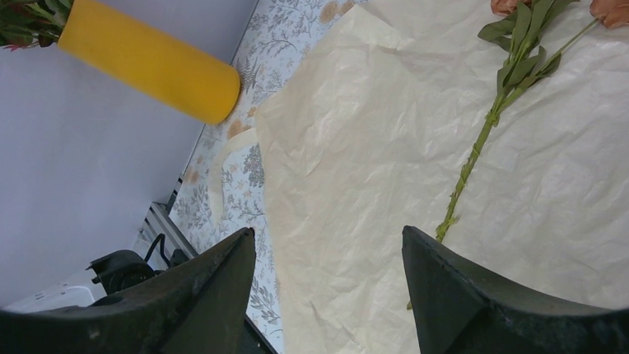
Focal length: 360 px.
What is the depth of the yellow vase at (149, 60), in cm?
59.0
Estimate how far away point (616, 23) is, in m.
0.28
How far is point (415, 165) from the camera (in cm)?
38.0
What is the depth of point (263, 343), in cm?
47.1
